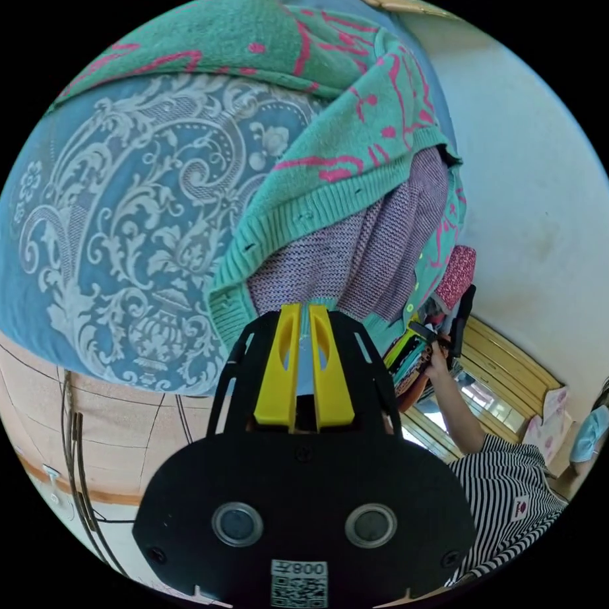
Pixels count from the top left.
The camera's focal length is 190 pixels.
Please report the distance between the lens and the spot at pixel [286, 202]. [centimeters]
The camera is 21.1 cm from the spot at pixel [286, 202].
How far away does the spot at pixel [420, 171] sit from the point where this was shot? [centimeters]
Depth: 34.3 cm.
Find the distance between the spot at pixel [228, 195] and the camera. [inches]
7.4 in, roughly.
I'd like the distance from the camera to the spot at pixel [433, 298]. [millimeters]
850 mm, roughly.
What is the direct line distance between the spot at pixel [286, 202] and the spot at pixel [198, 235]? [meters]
The distance is about 0.113 m.
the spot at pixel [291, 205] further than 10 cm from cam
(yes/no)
Yes.
